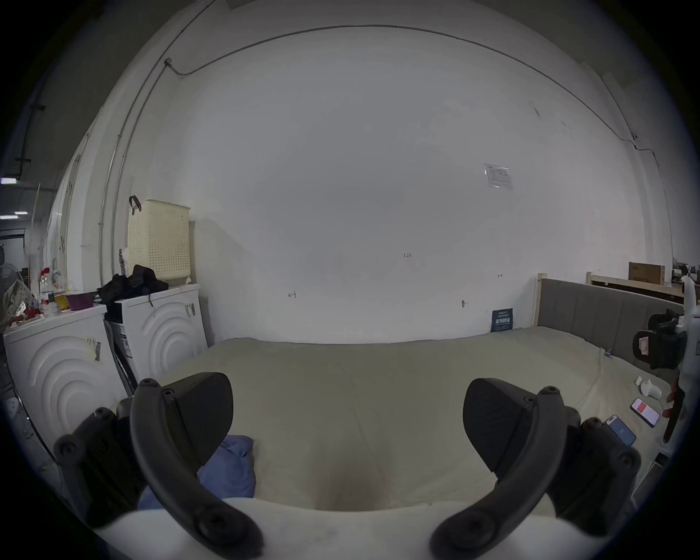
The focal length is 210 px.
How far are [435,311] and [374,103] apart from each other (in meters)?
1.36

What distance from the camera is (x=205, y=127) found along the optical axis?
1.05 metres

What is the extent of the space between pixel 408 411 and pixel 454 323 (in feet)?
2.51

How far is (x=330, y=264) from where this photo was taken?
1.13 meters

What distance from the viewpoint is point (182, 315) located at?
89.4 cm

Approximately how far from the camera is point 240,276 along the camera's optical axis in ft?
3.81

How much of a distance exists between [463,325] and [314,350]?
0.88 m

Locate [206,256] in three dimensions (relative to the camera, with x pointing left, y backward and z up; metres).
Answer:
(0.958, -1.160, 0.160)

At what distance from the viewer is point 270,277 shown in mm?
1153

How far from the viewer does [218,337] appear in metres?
1.22

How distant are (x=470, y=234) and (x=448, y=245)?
163 mm

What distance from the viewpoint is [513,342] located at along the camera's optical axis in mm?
856

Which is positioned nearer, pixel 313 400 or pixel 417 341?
pixel 313 400

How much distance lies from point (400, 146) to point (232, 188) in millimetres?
1076

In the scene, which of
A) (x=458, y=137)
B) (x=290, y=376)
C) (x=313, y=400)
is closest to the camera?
(x=313, y=400)

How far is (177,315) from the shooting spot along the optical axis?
853mm

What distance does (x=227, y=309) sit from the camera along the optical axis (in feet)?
3.90

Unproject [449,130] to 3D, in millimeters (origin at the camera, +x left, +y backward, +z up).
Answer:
(-635, -1001, 968)

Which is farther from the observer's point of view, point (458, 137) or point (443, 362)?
point (458, 137)

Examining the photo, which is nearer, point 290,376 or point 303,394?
point 303,394

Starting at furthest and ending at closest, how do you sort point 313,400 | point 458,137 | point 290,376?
point 458,137 → point 290,376 → point 313,400

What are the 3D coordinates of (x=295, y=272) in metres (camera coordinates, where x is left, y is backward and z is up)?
(0.312, -1.142, 0.045)

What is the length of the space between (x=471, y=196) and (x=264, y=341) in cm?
152.1
